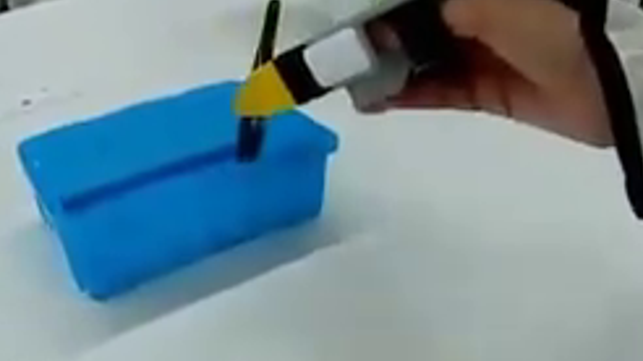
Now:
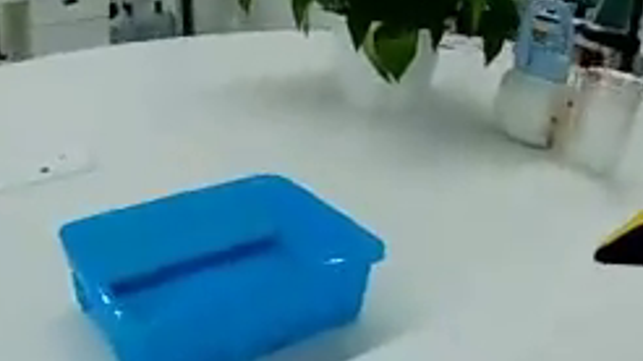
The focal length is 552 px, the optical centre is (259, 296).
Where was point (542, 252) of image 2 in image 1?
[528, 156]
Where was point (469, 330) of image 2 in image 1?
[440, 228]
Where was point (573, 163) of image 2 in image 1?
hidden
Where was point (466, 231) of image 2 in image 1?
[447, 136]
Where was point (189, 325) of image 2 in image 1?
[130, 220]
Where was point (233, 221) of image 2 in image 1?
[198, 129]
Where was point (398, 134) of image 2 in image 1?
hidden
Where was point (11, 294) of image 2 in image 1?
out of view
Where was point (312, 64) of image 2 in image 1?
out of view
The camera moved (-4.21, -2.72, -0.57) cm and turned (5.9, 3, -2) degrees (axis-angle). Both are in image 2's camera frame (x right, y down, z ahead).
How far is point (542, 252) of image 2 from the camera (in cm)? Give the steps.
Match in image 1: (528, 156)
Lens distortion: too large to triangulate
Depth ≈ 43.9 cm
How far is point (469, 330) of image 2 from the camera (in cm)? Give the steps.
Match in image 1: (440, 228)
Lens distortion: too large to triangulate
Depth ≈ 35.0 cm
